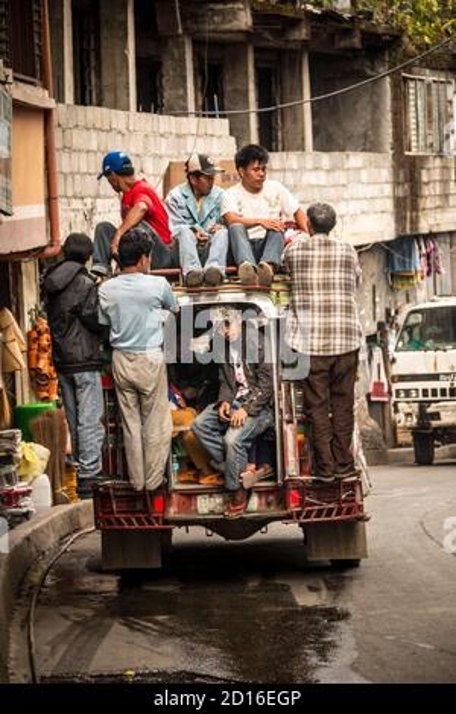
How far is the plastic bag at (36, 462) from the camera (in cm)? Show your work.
Opposite edges: (30, 442), (30, 482)
True size: about 36.1 cm
Size in the image = 482 - 442 = 40 px
Focal length: about 1860 px
Distance = focal length * true size / size in the image = 1860 * 36.1 / 40 = 1678.7 cm
